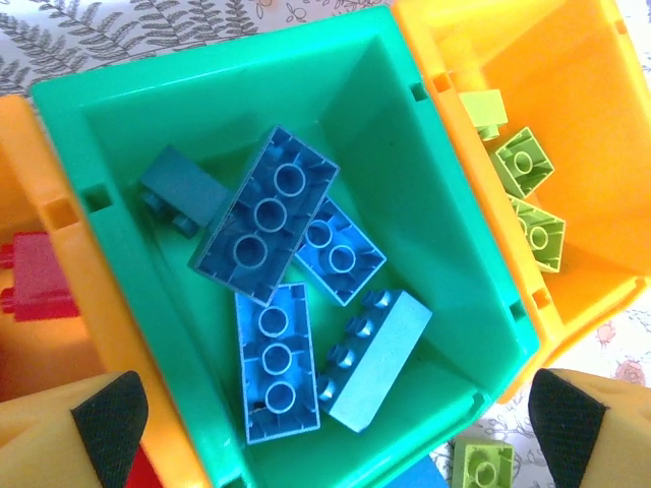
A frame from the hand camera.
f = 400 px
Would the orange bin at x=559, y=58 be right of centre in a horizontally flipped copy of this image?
no
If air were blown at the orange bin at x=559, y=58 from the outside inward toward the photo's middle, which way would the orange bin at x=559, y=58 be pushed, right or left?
left
